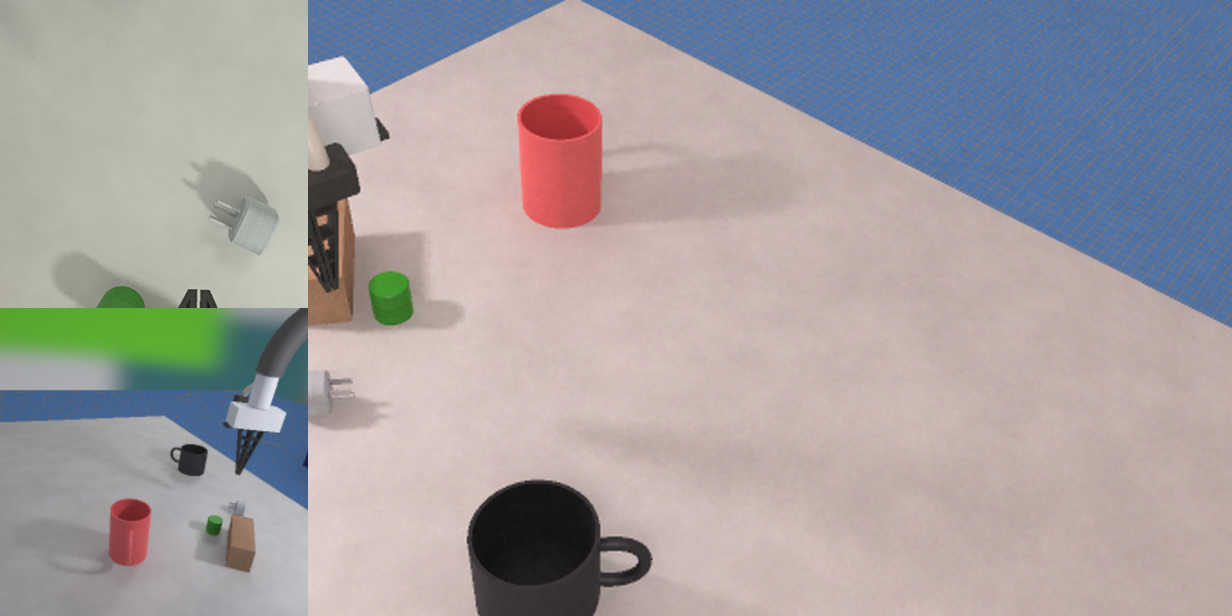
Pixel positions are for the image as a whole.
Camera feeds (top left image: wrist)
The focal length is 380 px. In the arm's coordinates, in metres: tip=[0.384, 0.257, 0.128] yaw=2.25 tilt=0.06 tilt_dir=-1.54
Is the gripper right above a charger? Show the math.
Charger: at (249, 223)
Going straight down, the gripper lands at: (208, 219)
Error right in the image ≈ 0.028 m
Error up in the image ≈ 0.009 m
Image right, in the arm's axes = (cos(yaw), sin(yaw)) = (cos(2.25), sin(2.25)) = (-0.628, 0.778)
Image up, in the arm's axes = (-sin(yaw), cos(yaw)) = (-0.778, -0.628)
Move = error right × image right + error up × image up = 0.028 × (-0.628, 0.778) + 0.009 × (-0.778, -0.628) = (-0.025, 0.016) m
Goal = tip + move = (0.384, 0.257) + (-0.025, 0.016) = (0.359, 0.273) m
Distance to move = √((-0.025)² + 0.016²) = 0.030 m
Lined up (within 0.02 m)? 0.030 ≥ 0.02, so no
